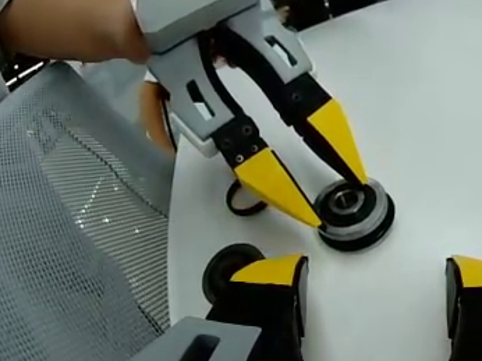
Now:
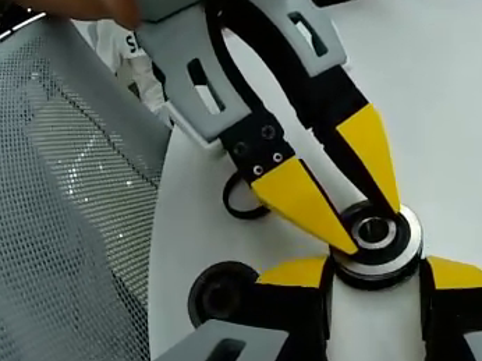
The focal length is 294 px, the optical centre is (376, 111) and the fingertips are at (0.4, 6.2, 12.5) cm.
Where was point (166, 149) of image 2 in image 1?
[174, 167]
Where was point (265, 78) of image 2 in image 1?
[251, 90]
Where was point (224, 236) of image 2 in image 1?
[231, 229]
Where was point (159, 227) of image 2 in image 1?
[174, 232]
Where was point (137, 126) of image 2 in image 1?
[144, 153]
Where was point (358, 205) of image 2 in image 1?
[335, 183]
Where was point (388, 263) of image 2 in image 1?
[359, 224]
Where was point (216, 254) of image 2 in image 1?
[226, 240]
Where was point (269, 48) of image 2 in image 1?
[252, 65]
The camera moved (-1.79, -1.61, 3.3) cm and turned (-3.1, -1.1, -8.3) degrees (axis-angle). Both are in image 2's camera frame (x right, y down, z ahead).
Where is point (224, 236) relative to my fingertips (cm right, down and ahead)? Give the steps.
Match in image 1: (231, 229)
Lens distortion: too large to triangulate
Estimated depth ≈ 14.5 cm
Right of the camera ≈ -8.9 cm
Down from the camera ≈ 7.3 cm
From the fingertips = (right, down, depth) - fingertips = (-8.9, 7.3, 14.5) - (0.4, 6.2, 12.5) = (-9.3, 1.1, 2.0) cm
Is that point where the fingertips would close? no
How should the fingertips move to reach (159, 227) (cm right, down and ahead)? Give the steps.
Match in image 1: (174, 232)
Lens distortion: too large to triangulate
Estimated depth ≈ 14.8 cm
Right of the camera ≈ -14.7 cm
Down from the camera ≈ 7.9 cm
From the fingertips = (right, down, depth) - fingertips = (-14.7, 7.9, 14.8) - (0.4, 6.2, 12.5) = (-15.1, 1.7, 2.3) cm
Is that point where the fingertips would close? no
